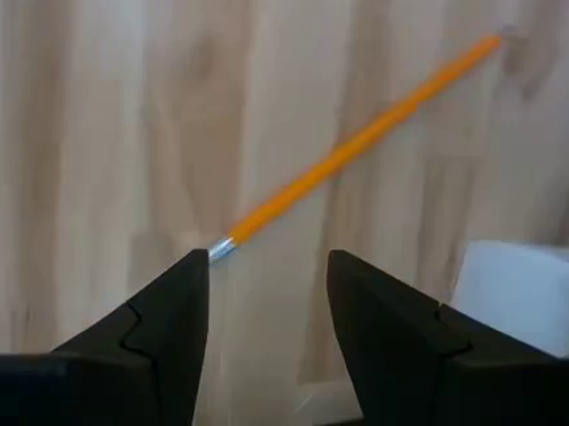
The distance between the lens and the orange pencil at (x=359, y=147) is 19.0cm.
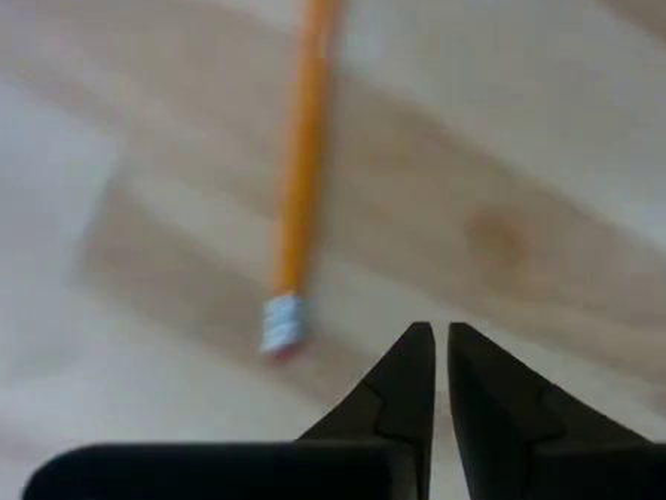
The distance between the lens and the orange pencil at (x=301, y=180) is 12.7cm.
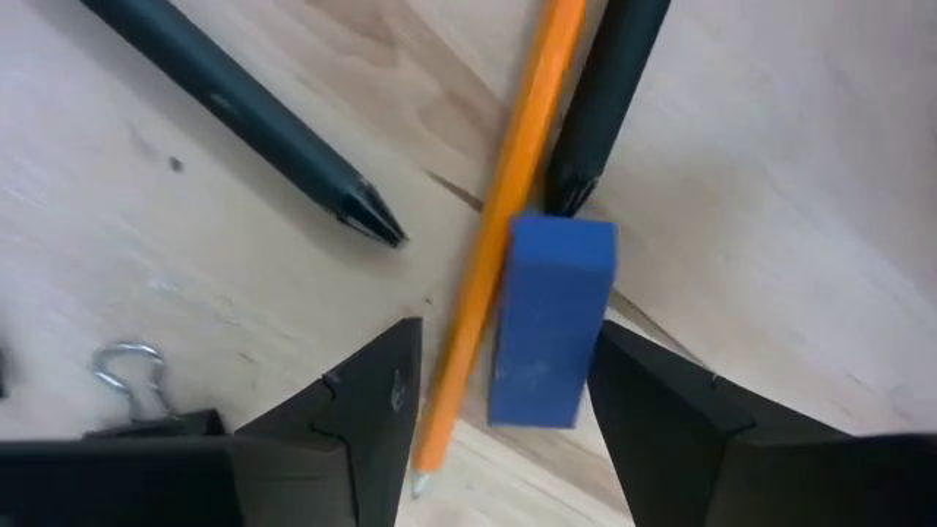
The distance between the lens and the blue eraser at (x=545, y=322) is 9.3cm.
